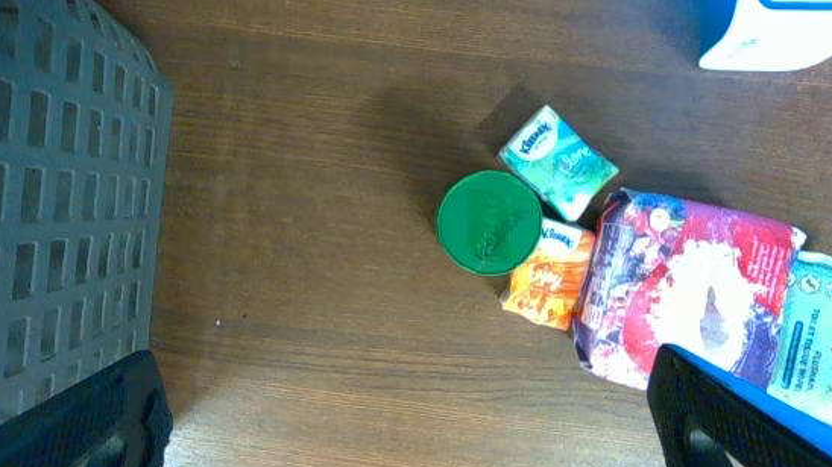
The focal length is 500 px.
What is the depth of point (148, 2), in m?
0.404
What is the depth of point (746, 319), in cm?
32.1
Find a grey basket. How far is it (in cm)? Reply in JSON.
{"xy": [49, 96], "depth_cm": 25.0}
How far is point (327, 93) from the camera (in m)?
0.398
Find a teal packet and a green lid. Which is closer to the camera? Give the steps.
Teal packet: at (548, 155), depth ≈ 36.0 cm
Green lid: at (491, 216), depth ≈ 31.0 cm
Depths: 31.0 < 36.0
Closer: green lid
